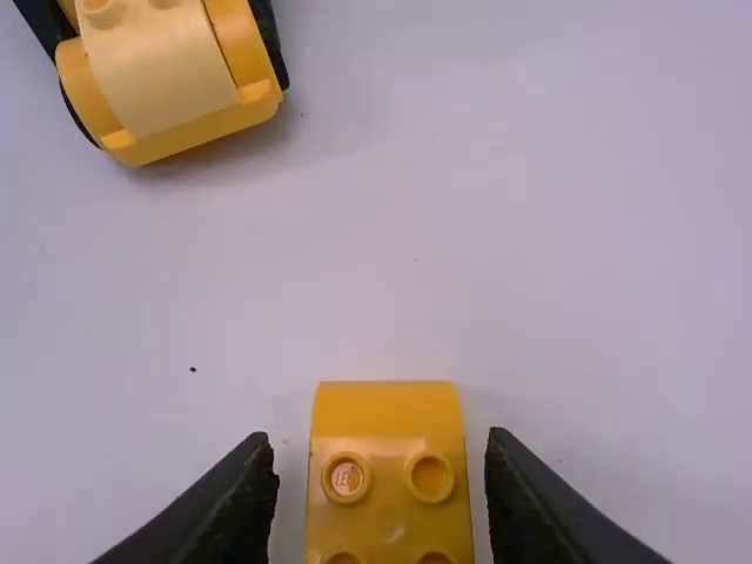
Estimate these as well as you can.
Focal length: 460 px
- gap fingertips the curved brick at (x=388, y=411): 1.0 centimetres
